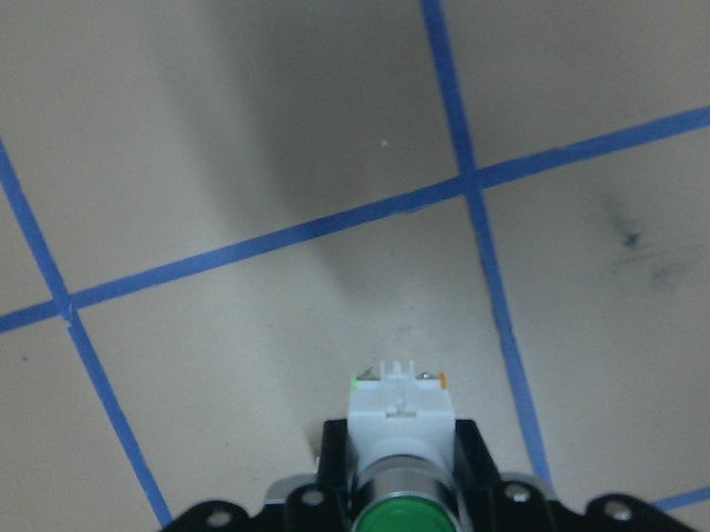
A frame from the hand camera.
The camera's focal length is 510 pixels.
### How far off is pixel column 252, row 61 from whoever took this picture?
26.4cm.

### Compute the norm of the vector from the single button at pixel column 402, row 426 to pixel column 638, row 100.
22.5cm.

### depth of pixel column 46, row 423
31.4cm.

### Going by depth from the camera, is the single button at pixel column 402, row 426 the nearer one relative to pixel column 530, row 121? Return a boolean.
True

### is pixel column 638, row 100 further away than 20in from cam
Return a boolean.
False

